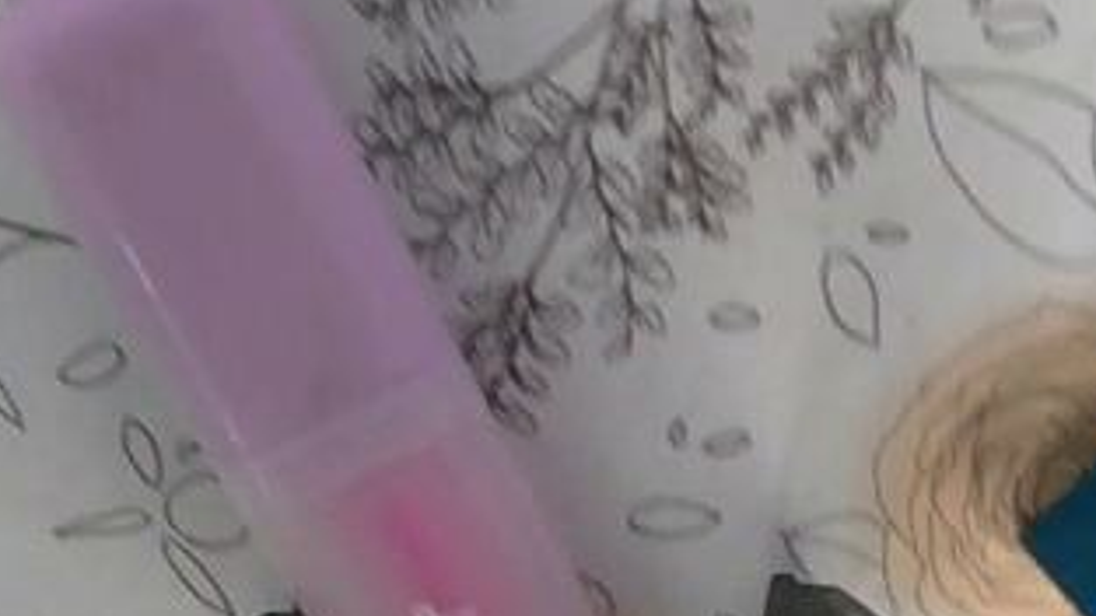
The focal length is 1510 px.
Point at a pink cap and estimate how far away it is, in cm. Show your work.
Location: (152, 64)
Edges: (97, 259), (347, 134)
Span in pixels = sqrt((347 - 97)^2 + (259 - 134)^2) = 280 px
Actual span: about 2.5 cm
Distance from the camera = focal length * actual span / span in pixels = 1510 * 2.5 / 280 = 13.5 cm
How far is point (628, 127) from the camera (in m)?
0.136
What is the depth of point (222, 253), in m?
0.133
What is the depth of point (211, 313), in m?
0.135
